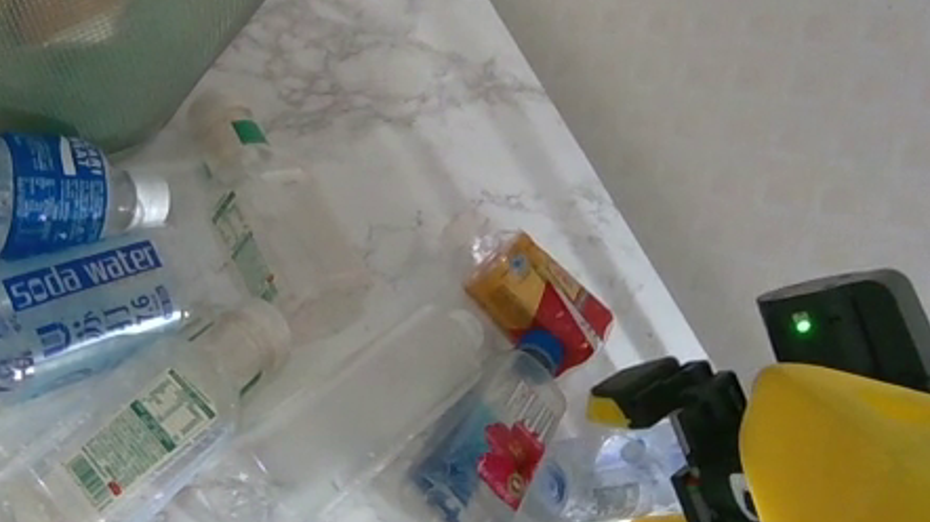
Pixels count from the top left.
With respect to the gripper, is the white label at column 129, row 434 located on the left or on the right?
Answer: left
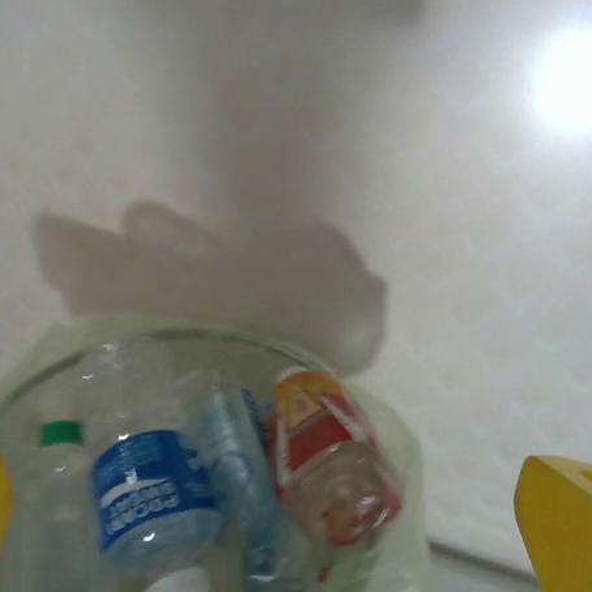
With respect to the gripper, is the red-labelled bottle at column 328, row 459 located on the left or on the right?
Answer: right
